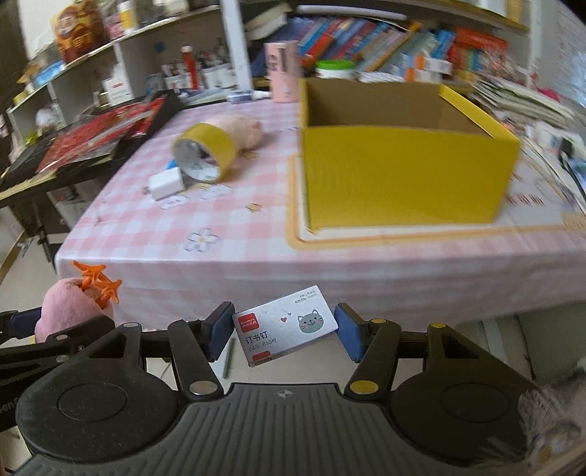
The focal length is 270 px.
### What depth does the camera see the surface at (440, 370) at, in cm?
Somewhere near 5.8 cm.

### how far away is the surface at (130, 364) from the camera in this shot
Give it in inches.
Roughly 2.3 in.

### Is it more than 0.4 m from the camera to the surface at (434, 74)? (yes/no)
Yes.

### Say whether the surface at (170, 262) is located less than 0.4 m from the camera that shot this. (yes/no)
Yes.

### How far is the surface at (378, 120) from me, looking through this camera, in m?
Somewhere near 0.397 m.

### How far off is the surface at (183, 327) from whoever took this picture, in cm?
Maybe 9.0 cm.

